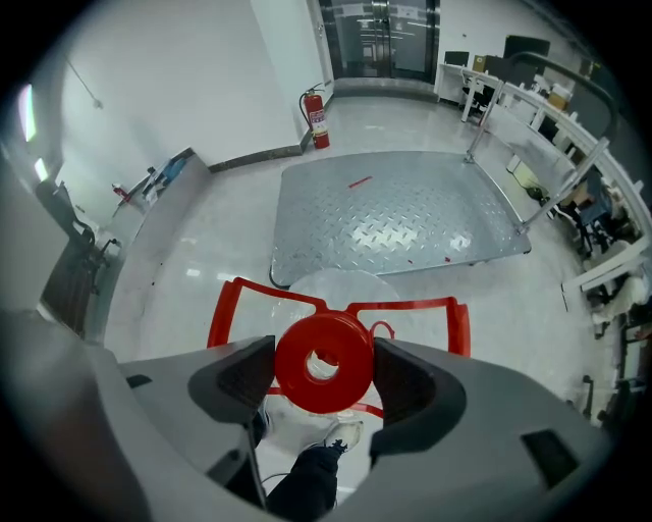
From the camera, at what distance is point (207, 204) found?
106.8 cm

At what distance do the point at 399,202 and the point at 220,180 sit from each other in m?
1.515

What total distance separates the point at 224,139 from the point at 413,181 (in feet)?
4.717

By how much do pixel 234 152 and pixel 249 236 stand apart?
92.8cm

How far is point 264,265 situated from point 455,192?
35.87 inches

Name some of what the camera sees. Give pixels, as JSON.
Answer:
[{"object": "red handle", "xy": [222, 312]}]

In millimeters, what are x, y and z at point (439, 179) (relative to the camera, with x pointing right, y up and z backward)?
(493, 360, -514)

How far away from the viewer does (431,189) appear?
500 millimetres

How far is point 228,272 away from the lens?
753mm

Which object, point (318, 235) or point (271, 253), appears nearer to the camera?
point (318, 235)

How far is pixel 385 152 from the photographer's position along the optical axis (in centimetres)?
64.6

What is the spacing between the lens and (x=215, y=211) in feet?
3.274

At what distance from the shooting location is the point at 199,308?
704 mm

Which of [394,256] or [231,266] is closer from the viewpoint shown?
[394,256]

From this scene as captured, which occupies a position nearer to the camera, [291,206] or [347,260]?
[347,260]

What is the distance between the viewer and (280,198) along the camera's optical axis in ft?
2.048

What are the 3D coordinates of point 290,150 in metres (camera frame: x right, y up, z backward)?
(-0.254, 0.900, -1.039)

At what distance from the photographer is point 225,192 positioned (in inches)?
42.32
